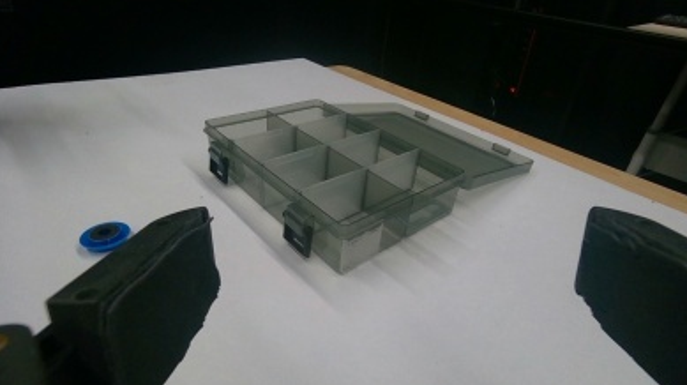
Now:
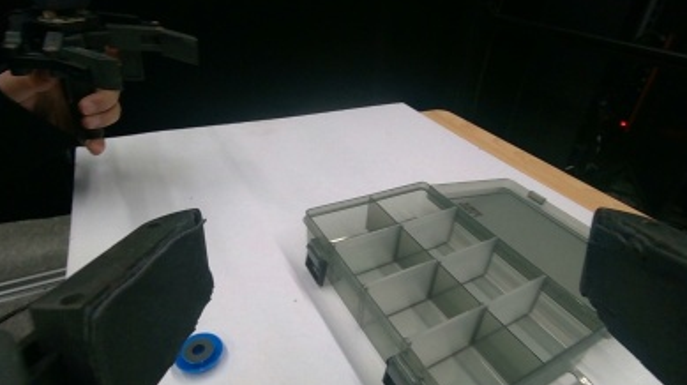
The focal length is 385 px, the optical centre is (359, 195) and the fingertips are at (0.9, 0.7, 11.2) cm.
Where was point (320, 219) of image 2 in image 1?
[221, 129]
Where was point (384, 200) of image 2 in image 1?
[282, 115]
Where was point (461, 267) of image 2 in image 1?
[352, 156]
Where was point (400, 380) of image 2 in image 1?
[294, 223]
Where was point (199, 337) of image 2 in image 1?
[104, 223]
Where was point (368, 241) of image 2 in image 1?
[266, 138]
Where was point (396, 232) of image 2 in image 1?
[292, 132]
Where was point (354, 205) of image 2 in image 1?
[253, 119]
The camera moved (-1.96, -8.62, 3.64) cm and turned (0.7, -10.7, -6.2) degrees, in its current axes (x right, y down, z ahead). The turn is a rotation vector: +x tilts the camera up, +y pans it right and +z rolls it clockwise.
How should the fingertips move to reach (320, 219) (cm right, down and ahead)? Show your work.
Match in image 1: (221, 129)
Lens distortion: small
With the camera's turn undone = (221, 129) rotated by (-0.7, 10.7, 6.2) degrees = (305, 127)
Parallax in y = 127 − 219 = -92 px
Pixels from centre = 127 − 195 = -68 px
Depth = (focal length × move down − pixels from centre × move ahead) / parallax = (385 × (-8.62) − (-68) × 3.64) / (-92) = (-3318.7 − (-247.52)) / (-92) = -3071.18 / (-92) = 33.4 cm
Right of the camera = (x − centre x) × depth / focal length = (320 − 359) × 33.4 / 385 = -3.4 cm
Down from the camera = (y − centre y) × depth / focal length = (219 − 195) × 33.4 / 385 = 2.1 cm
Offset = (right, down, depth) − fingertips = (-3.4, 2.1, 33.4) − (0.9, 0.7, 11.2) = (-4.3, 1.4, 22.2) cm
Would closing now pinch that exact spot? no
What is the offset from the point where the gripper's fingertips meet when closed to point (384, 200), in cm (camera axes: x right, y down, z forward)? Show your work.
Match in image 1: (282, 115)
Lens distortion: small
With the camera's turn undone = (282, 115) rotated by (-0.7, 10.7, 6.2) degrees = (363, 117)
Parallax in y = 117 − 200 = -83 px
Pixels from centre = 117 − 195 = -78 px
Depth = (focal length × move down − pixels from centre × move ahead) / parallax = (385 × (-8.62) − (-78) × 3.64) / (-83) = (-3318.7 − (-283.92)) / (-83) = -3034.78 / (-83) = 36.6 cm
Right of the camera = (x − centre x) × depth / focal length = (384 − 359) × 36.6 / 385 = 2.4 cm
Down from the camera = (y − centre y) × depth / focal length = (200 − 195) × 36.6 / 385 = 0.5 cm
Offset = (right, down, depth) − fingertips = (2.4, 0.5, 36.6) − (0.9, 0.7, 11.2) = (1.5, -0.2, 25.4) cm
Would closing now pinch that exact spot? no
